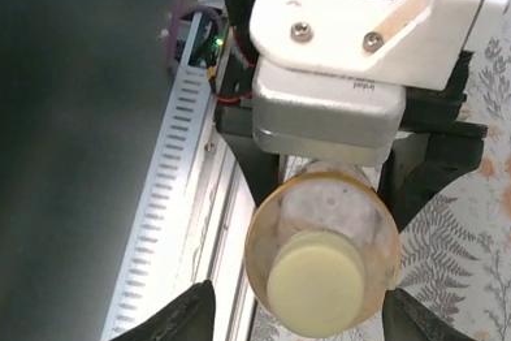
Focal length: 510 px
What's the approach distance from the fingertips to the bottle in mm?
37 mm
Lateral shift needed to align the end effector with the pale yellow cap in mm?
7 mm right
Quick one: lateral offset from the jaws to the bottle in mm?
8 mm left
